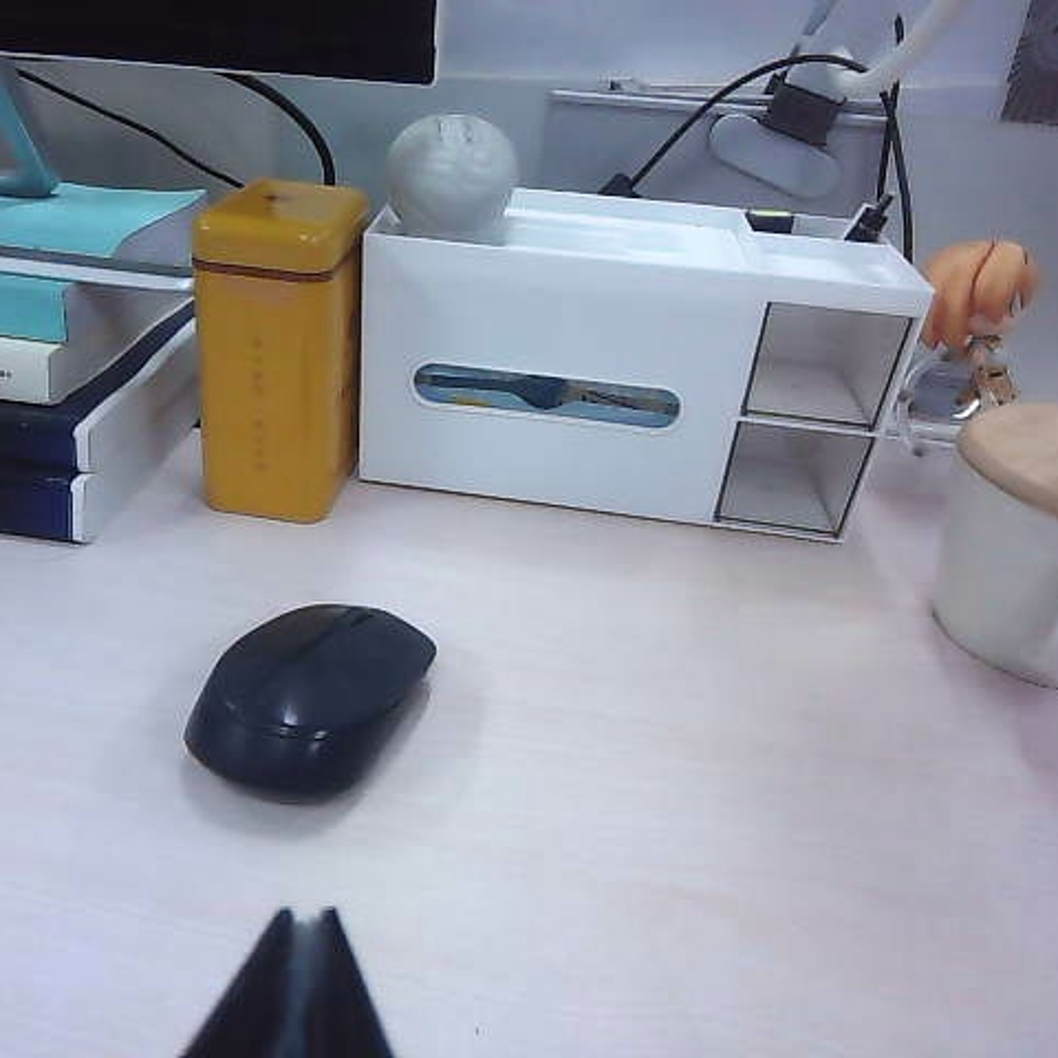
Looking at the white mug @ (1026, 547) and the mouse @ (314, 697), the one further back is the white mug.
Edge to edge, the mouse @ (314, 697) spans 6.1 cm.
